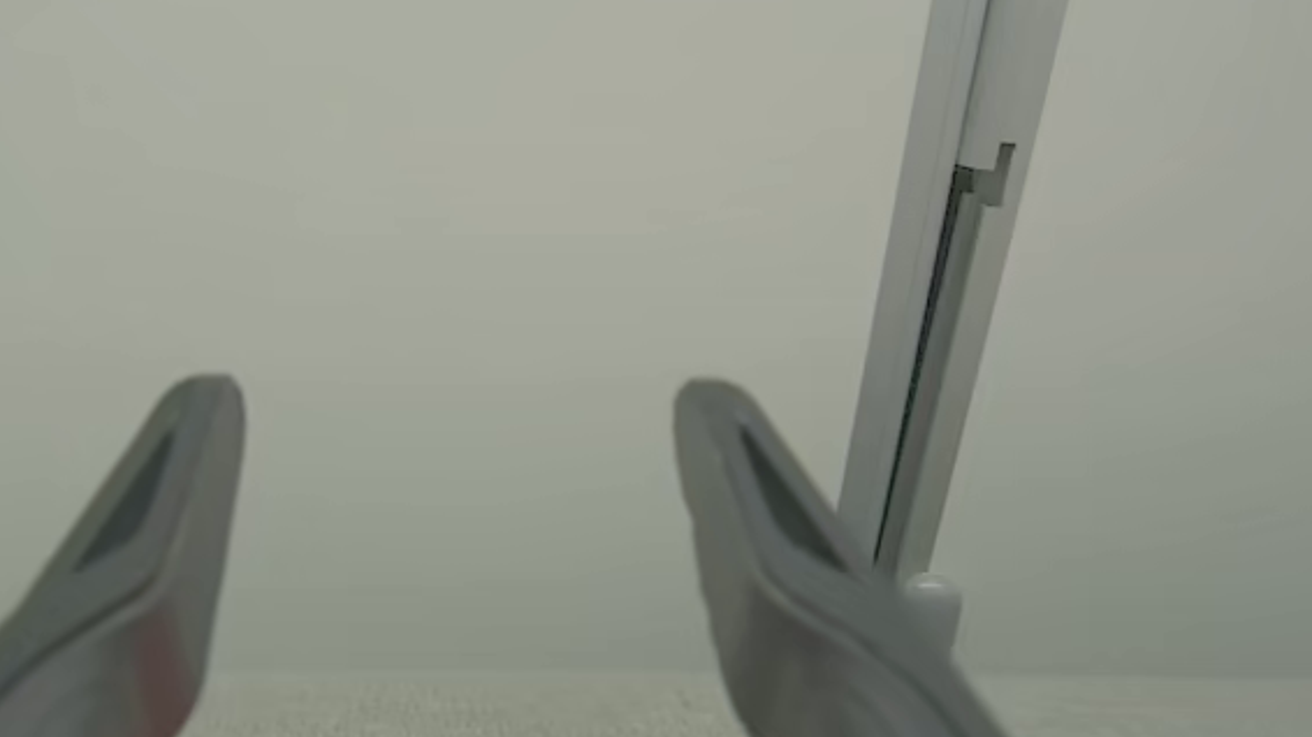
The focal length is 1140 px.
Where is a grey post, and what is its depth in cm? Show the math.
Location: (1007, 1)
Edges: (922, 37), (1052, 60)
Span in pixels = √((1052 - 922)² + (60 - 37)²) = 132 px
True span ≈ 7.0 cm
Distance = focal length · true span / span in pixels = 1140 · 7.0 / 132 = 60.5 cm
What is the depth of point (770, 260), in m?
0.616
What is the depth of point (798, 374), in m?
0.639
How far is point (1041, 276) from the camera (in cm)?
62.5
